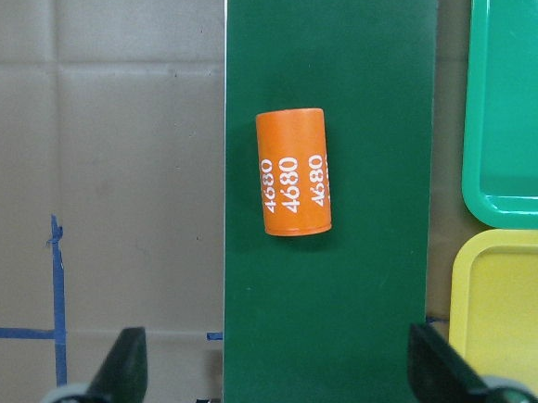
The planar move that aligns the end effector with the orange cylinder at 291,134 is 1.9cm to the right and 7.7cm up.
